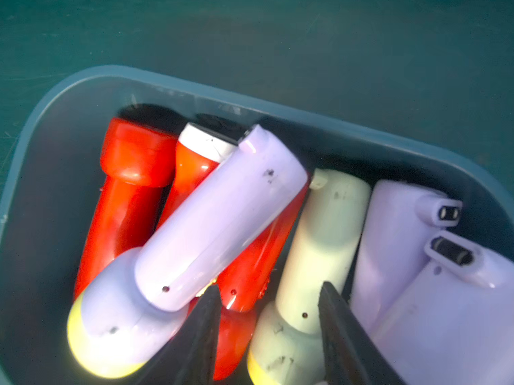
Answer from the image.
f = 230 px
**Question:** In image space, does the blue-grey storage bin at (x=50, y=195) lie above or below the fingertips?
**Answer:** above

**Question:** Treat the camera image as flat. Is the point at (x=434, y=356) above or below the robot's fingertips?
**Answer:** below

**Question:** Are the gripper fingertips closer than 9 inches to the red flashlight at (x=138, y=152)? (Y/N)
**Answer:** Y

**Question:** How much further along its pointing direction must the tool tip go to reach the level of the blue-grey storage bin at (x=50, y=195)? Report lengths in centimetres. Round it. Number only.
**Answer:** 5

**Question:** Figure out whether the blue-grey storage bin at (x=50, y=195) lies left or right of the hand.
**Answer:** left

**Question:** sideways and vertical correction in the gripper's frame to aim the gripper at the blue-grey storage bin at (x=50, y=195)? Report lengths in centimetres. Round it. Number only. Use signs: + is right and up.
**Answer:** (-12, 2)

